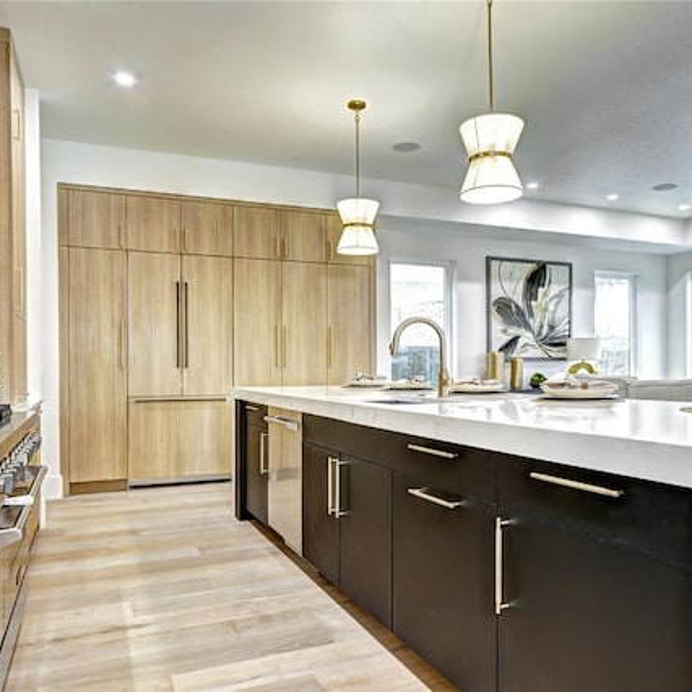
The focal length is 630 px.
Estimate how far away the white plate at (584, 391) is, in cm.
220.9
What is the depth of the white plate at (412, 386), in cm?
327.7
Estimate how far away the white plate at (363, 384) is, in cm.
373.9
